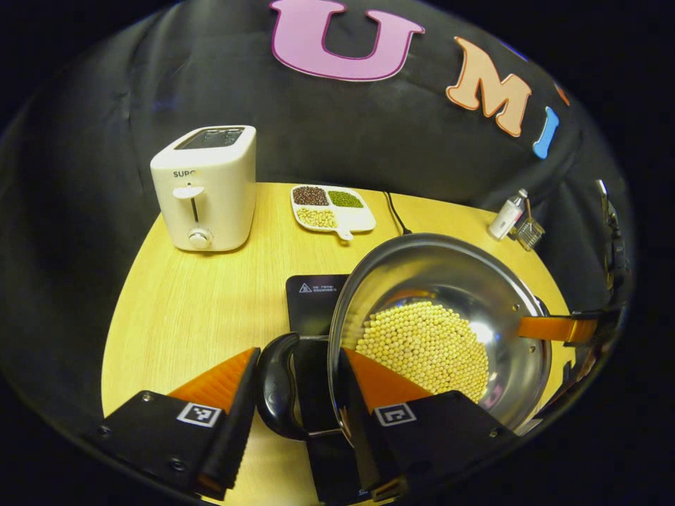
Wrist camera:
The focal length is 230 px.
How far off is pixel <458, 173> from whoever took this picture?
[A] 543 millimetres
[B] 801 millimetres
A

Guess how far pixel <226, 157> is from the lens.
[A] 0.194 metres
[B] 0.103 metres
A

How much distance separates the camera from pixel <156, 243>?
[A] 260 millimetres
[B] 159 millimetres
A

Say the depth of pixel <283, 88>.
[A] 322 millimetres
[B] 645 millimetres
A

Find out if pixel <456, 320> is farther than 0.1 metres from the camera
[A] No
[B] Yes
B

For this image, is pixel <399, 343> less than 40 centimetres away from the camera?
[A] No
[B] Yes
B

